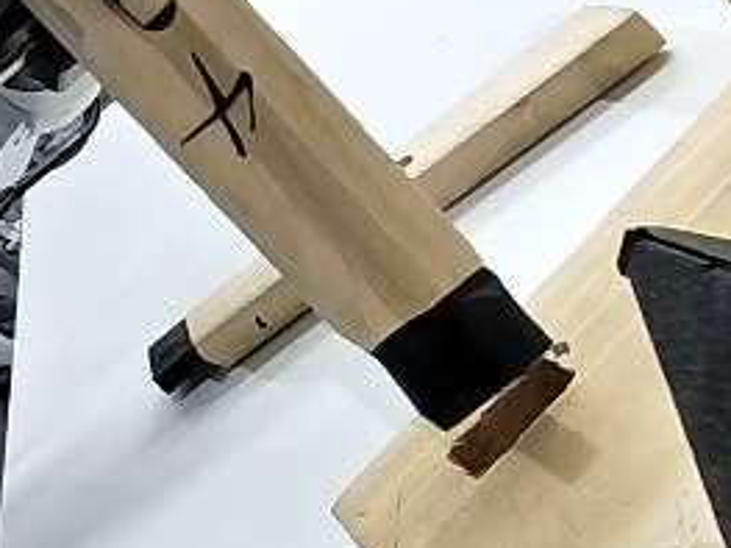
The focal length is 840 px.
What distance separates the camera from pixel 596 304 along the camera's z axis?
0.231 meters

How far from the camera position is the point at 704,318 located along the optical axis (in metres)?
0.092

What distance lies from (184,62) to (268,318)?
179mm

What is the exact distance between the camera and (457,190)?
341 mm

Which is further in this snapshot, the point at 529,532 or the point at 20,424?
the point at 20,424

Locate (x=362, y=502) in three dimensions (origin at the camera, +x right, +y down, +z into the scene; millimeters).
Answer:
(-2, 60, 233)

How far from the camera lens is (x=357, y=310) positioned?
7.93 inches

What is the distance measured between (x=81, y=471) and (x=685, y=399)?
0.340m

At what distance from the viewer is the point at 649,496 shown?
189 millimetres

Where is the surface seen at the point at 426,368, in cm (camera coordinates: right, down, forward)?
(1.3, 2.2, 20.5)

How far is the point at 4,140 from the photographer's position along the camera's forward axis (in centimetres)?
30.7

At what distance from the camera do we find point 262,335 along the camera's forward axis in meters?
0.355

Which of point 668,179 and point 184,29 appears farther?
point 668,179

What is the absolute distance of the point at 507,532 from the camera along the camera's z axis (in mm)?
202

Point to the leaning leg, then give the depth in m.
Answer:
(223, 95), 0.187 m

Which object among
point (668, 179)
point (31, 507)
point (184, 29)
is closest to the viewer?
point (184, 29)

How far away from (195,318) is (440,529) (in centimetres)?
18.4

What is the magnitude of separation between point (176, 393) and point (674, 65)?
24.0cm
